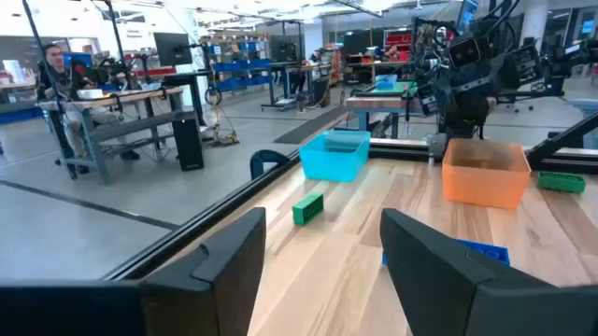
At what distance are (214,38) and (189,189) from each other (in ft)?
9.240

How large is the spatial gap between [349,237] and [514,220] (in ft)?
0.827

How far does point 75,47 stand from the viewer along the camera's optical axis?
3.841 metres

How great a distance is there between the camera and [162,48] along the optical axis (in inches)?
131.71

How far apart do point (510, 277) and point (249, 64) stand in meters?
5.068

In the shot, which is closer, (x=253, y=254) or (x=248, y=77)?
(x=253, y=254)

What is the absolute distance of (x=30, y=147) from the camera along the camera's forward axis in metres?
3.961

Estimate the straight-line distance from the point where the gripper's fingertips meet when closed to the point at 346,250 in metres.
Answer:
0.321

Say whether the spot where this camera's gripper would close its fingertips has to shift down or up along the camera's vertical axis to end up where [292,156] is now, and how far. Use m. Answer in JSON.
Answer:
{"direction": "up", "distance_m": 0.055}

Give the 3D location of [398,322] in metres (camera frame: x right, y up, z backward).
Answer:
(0.096, -0.150, -0.297)

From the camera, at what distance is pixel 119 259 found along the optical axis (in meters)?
1.832

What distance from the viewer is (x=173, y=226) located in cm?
216.7

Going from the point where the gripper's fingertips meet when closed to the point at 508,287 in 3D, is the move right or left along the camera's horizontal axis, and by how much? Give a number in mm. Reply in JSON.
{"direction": "right", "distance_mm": 30}

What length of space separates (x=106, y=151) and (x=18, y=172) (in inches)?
50.26

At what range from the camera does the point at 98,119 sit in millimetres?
3135

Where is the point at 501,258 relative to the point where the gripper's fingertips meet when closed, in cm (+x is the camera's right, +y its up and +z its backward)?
(22.0, -8.2, -23.5)

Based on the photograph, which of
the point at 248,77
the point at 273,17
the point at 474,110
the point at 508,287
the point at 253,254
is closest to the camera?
the point at 508,287

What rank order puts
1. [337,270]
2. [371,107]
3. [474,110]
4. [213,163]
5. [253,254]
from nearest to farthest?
[253,254]
[337,270]
[474,110]
[371,107]
[213,163]

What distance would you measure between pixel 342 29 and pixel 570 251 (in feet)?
16.377

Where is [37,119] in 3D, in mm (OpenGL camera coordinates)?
(-4227, 831, -4809)

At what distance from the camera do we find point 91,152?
9.602 feet

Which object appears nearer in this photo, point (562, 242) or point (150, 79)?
point (562, 242)

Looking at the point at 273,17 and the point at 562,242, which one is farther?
the point at 273,17

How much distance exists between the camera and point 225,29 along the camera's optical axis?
4647mm

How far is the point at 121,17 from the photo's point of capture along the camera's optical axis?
3939mm

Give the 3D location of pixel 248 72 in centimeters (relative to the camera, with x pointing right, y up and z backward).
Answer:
(-87.8, 162.9, -500.5)

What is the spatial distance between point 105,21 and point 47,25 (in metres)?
0.620
